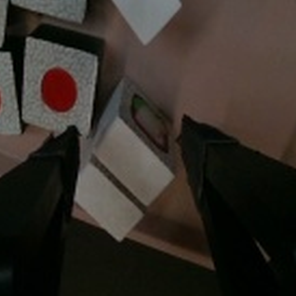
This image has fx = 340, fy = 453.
**Pixel (x=178, y=202): more than 10 cm from the lens or not?
[a] No
[b] Yes**
[b]

**ok so pixel (x=256, y=214) and pixel (x=182, y=247), which one is further away from the camera in this shot
[a] pixel (x=256, y=214)
[b] pixel (x=182, y=247)**
[b]

**camera to pixel (x=5, y=277) distance pls
[a] 2.0 cm
[b] 3.7 cm
[c] 1.1 cm
[d] 7.0 cm**
[d]

**Is pixel (x=197, y=251) nearer the camera than pixel (x=139, y=83) is?
[a] No
[b] Yes**
[a]

